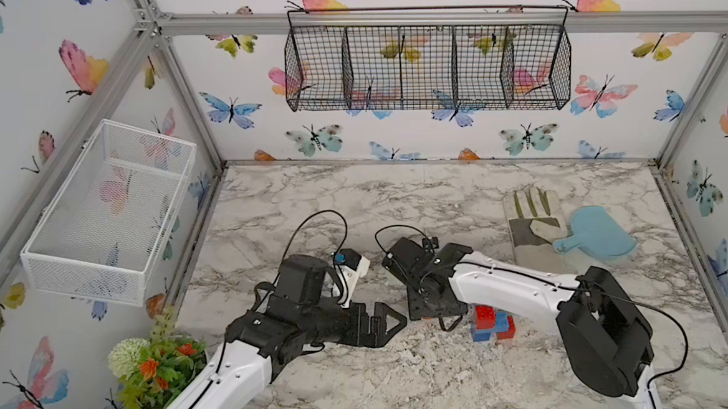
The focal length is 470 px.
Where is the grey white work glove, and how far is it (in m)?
(543, 209), 1.123 m
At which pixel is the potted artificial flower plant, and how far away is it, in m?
(151, 371), 0.691 m
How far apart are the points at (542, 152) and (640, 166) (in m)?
0.25
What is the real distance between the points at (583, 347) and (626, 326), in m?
0.07
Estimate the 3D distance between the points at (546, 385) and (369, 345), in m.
0.37
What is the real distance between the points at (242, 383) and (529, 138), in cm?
92.8
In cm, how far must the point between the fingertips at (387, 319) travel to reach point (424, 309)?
7.6
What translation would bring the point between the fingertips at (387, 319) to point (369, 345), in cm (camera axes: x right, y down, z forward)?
-2.1, 1.7, -9.6
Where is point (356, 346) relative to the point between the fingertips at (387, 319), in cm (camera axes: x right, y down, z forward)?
-4.0, 1.6, -10.4
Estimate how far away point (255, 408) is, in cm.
84.4
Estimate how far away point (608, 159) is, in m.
1.26
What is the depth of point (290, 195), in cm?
116.3
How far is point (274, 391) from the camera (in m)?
0.86
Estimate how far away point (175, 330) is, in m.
0.94
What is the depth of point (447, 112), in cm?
116.0
